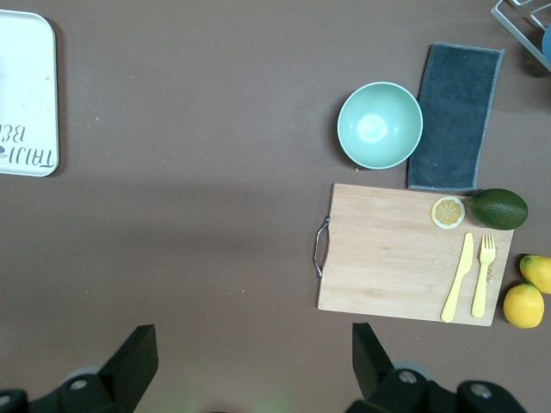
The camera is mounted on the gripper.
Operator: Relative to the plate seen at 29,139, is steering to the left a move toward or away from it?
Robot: Toward.
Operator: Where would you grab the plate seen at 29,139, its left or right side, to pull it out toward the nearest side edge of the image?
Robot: Left.
